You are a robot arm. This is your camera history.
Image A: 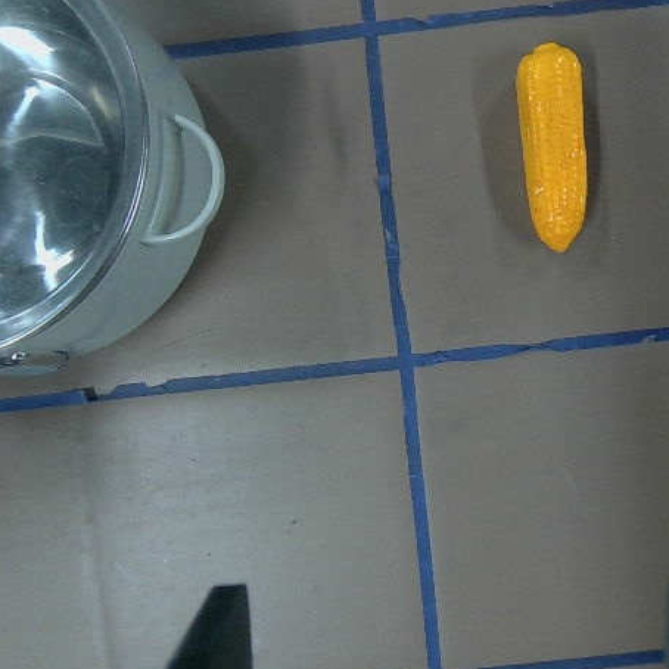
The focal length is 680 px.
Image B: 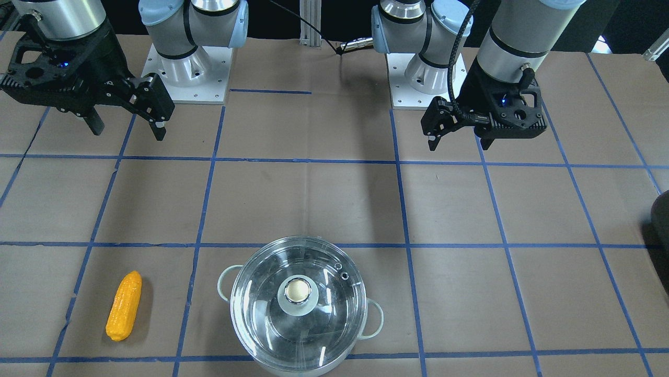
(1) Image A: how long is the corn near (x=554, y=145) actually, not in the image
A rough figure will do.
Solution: 0.14 meters
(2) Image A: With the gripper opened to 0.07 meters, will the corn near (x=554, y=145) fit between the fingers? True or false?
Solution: True
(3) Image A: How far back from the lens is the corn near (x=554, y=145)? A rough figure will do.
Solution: 0.46 meters
